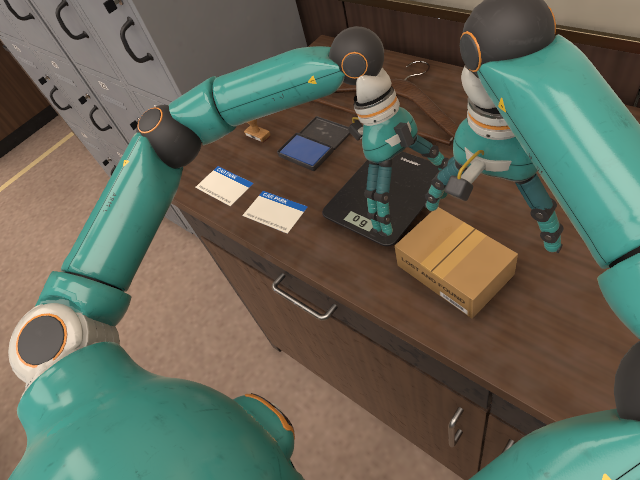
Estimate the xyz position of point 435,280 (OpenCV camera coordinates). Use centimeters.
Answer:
(18.6, 6.5, 78.2)

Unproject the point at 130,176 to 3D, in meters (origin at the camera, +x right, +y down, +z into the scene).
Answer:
(-0.258, -0.086, 0.662)

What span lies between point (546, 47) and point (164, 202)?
51.4cm

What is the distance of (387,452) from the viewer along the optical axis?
1528mm

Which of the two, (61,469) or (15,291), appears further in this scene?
(15,291)

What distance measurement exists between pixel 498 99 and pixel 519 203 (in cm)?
55.2

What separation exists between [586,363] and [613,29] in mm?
640

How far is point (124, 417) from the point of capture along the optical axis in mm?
484

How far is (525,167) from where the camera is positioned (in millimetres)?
472

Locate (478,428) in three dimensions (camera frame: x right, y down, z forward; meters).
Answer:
(0.304, 0.362, 0.935)

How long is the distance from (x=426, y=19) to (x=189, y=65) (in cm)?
58.1

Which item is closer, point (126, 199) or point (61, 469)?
point (61, 469)

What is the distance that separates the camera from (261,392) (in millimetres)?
1739

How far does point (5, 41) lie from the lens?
188.2 centimetres

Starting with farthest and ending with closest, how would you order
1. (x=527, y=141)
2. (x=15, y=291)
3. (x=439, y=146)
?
(x=15, y=291)
(x=439, y=146)
(x=527, y=141)

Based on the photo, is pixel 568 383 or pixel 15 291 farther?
pixel 15 291

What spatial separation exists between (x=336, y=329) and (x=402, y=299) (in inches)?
11.10

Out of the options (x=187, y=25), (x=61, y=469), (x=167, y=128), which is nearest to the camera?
(x=61, y=469)

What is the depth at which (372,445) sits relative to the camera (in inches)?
61.02

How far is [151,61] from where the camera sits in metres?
1.18

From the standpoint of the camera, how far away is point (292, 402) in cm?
169.2

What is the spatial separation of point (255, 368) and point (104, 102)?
1.07m

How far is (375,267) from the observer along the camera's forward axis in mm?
872
